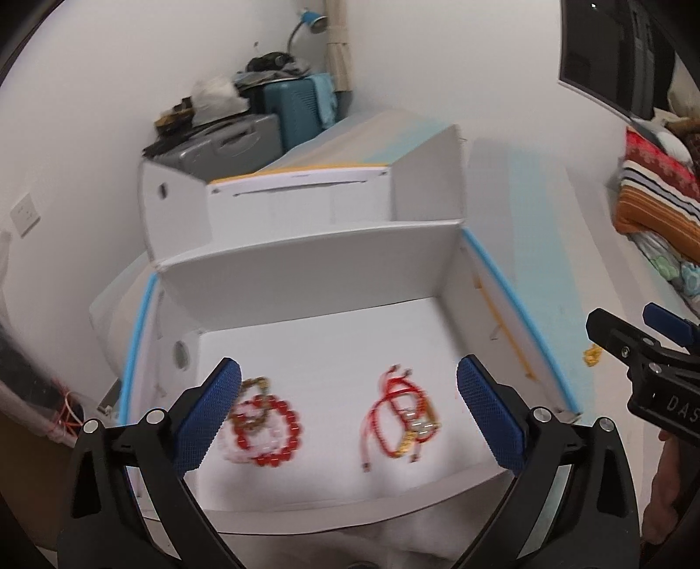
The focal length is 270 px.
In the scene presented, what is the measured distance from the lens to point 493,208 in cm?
57.9

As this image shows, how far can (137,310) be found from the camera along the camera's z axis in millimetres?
325

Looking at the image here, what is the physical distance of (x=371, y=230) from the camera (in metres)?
0.260

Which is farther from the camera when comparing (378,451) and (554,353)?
(554,353)

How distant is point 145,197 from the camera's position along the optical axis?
0.702ft

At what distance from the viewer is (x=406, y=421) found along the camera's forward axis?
244mm

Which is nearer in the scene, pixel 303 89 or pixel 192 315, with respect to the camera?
pixel 192 315

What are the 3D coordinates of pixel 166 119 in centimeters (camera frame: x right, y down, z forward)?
(-56.5, -52.7, 57.2)

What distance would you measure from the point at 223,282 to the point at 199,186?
0.762ft

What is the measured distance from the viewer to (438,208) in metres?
0.327

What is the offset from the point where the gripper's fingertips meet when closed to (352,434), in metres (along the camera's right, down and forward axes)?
(0.005, 0.110, 0.108)

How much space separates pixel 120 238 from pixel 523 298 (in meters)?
1.086

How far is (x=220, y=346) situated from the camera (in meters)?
0.303

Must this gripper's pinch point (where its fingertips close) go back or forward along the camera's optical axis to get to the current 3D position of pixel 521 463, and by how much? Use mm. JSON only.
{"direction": "back", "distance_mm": 78}

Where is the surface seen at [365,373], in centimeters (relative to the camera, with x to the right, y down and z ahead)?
(1.9, 9.3, 28.5)

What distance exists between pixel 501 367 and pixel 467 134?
110.9 centimetres

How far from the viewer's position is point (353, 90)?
1073mm

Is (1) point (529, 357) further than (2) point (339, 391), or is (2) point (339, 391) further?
(2) point (339, 391)

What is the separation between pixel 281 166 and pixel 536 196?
31.35 inches

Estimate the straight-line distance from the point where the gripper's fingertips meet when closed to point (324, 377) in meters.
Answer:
0.165

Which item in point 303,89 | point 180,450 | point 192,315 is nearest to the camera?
point 180,450

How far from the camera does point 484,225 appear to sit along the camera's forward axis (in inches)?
20.35

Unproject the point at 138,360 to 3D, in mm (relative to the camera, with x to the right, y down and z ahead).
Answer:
(-174, 60, 167)

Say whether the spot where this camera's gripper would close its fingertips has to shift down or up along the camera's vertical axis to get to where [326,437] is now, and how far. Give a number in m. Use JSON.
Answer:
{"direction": "down", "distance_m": 0.113}

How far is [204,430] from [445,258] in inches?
11.74

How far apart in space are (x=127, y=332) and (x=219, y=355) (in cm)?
18.4

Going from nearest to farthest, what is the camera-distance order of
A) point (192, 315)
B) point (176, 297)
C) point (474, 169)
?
1. point (176, 297)
2. point (192, 315)
3. point (474, 169)
